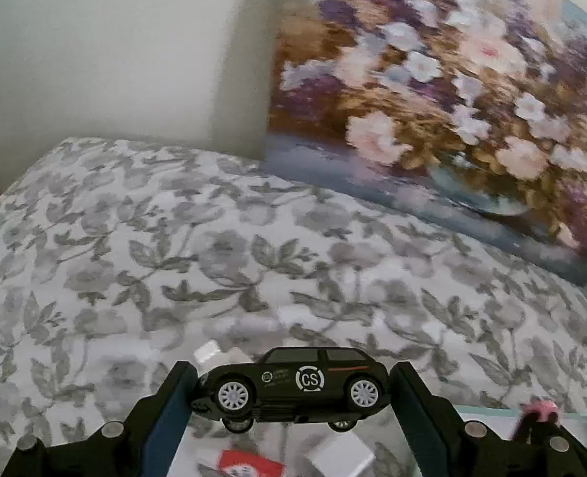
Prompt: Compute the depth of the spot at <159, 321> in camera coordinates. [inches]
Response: It's roughly 11.5 in from the lens.

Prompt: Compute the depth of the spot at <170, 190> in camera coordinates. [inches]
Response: It's roughly 17.0 in from the lens.

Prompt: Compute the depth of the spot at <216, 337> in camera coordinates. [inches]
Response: It's roughly 11.0 in from the lens.

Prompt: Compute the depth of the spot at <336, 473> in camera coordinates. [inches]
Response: It's roughly 7.4 in from the lens.

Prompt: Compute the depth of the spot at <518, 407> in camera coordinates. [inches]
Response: It's roughly 9.6 in from the lens.

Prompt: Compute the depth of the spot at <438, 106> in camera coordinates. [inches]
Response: It's roughly 13.5 in from the lens.

